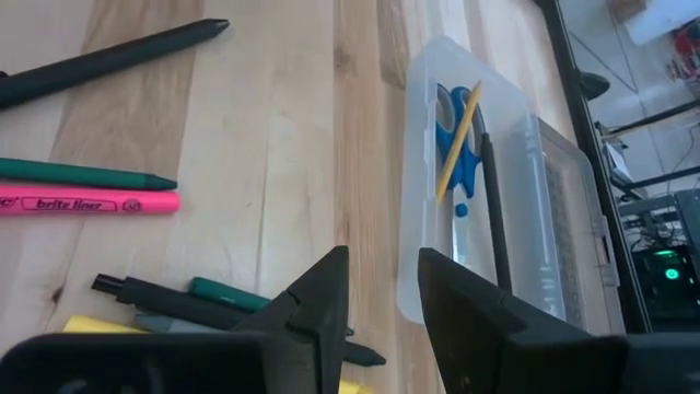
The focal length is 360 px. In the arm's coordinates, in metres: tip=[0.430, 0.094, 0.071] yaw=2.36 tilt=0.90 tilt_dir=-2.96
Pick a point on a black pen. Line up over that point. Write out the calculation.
Black pen: at (37, 82)
Where the gripper would land: (271, 284)
Gap right in the image ≈ -0.106 m
Gap up in the image ≈ 0.071 m
Image right, in the arm's axes = (cos(yaw), sin(yaw)) = (cos(2.36), sin(2.36)) = (-0.710, 0.704)
Image up, in the arm's axes = (-sin(yaw), cos(yaw)) = (-0.704, -0.710)
Move = gap right × image right + gap up × image up = -0.106 × (-0.710, 0.704) + 0.071 × (-0.704, -0.710) = (0.025, -0.125) m
Goal = tip + move = (0.430, 0.094) + (0.025, -0.125) = (0.455, -0.031) m
Length of the move = √(0.025² + (-0.125)²) = 0.127 m
Lined up before moving (within 0.02 m)? 0.127 ≥ 0.02, so no
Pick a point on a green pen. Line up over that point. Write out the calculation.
Green pen: at (20, 170)
Where the gripper would land: (271, 284)
Gap right in the image ≈ -0.102 m
Gap up in the image ≈ 0.034 m
Image right, in the arm's axes = (cos(yaw), sin(yaw)) = (cos(2.36), sin(2.36)) = (-0.710, 0.704)
Image up, in the arm's axes = (-sin(yaw), cos(yaw)) = (-0.704, -0.710)
Move = gap right × image right + gap up × image up = -0.102 × (-0.710, 0.704) + 0.034 × (-0.704, -0.710) = (0.048, -0.096) m
Goal = tip + move = (0.430, 0.094) + (0.048, -0.096) = (0.478, -0.002) m
Length of the move = √(0.048² + (-0.096)²) = 0.107 m
Lined up before moving (within 0.02 m)? 0.107 ≥ 0.02, so no
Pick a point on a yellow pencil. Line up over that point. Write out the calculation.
Yellow pencil: at (465, 124)
Where the gripper would land: (271, 284)
Gap right in the image ≈ 0.143 m
Gap up in the image ≈ 0.131 m
Image right, in the arm's axes = (cos(yaw), sin(yaw)) = (cos(2.36), sin(2.36)) = (-0.710, 0.704)
Image up, in the arm's axes = (-sin(yaw), cos(yaw)) = (-0.704, -0.710)
Move = gap right × image right + gap up × image up = 0.143 × (-0.710, 0.704) + 0.131 × (-0.704, -0.710) = (-0.194, 0.008) m
Goal = tip + move = (0.430, 0.094) + (-0.194, 0.008) = (0.236, 0.102) m
Length of the move = √((-0.194)² + 0.008²) = 0.194 m
Lined up before moving (within 0.02 m)? 0.194 ≥ 0.02, so no
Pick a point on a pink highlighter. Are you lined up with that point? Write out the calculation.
Pink highlighter: at (25, 200)
Where the gripper would land: (271, 284)
Gap right in the image ≈ -0.098 m
Gap up in the image ≈ 0.022 m
Image right, in the arm's axes = (cos(yaw), sin(yaw)) = (cos(2.36), sin(2.36)) = (-0.710, 0.704)
Image up, in the arm's axes = (-sin(yaw), cos(yaw)) = (-0.704, -0.710)
Move = gap right × image right + gap up × image up = -0.098 × (-0.710, 0.704) + 0.022 × (-0.704, -0.710) = (0.054, -0.085) m
Goal = tip + move = (0.430, 0.094) + (0.054, -0.085) = (0.484, 0.009) m
Length of the move = √(0.054² + (-0.085)²) = 0.101 m
Lined up (within 0.02 m)? 0.101 ≥ 0.02, so no
